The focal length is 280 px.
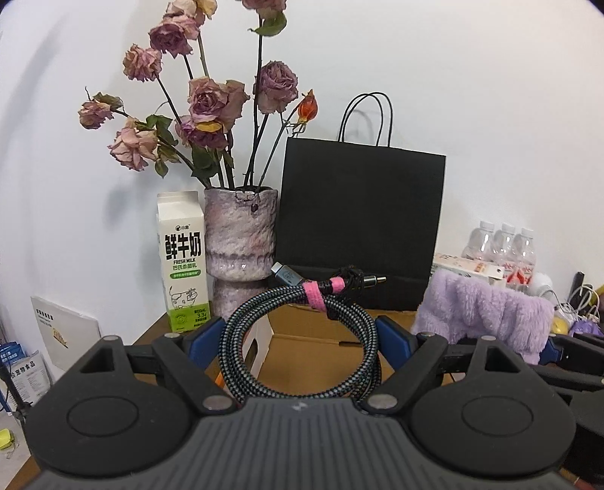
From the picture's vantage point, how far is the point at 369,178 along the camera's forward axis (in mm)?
405

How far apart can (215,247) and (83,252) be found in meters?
0.51

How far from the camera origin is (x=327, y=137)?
1.630ft

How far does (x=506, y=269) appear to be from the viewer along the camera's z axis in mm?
471

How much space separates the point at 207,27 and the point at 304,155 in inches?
15.93

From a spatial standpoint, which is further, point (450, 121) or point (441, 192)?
point (450, 121)

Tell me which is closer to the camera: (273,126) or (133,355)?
(133,355)

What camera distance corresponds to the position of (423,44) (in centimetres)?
41.9

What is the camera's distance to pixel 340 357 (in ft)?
1.36

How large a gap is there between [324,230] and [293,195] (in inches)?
2.88

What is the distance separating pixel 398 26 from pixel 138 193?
0.68 metres

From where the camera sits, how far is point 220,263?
43.9 cm

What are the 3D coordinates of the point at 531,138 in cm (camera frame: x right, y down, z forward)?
(52.1, -25.5, 43.8)

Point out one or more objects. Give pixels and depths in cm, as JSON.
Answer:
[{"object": "black paper carrier bag", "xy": [360, 222], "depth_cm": 42.2}, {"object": "open brown cardboard box", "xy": [321, 339], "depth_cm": 45.3}, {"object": "white-and-green milk carton", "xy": [182, 264], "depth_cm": 41.6}, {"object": "pink strap", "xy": [313, 296], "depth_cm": 16.3}]

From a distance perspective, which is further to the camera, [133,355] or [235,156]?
[235,156]

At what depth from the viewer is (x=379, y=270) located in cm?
43.4

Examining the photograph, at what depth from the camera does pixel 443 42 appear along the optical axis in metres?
0.41

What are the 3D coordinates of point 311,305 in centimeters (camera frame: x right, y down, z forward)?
(0.6, 3.2, 16.4)
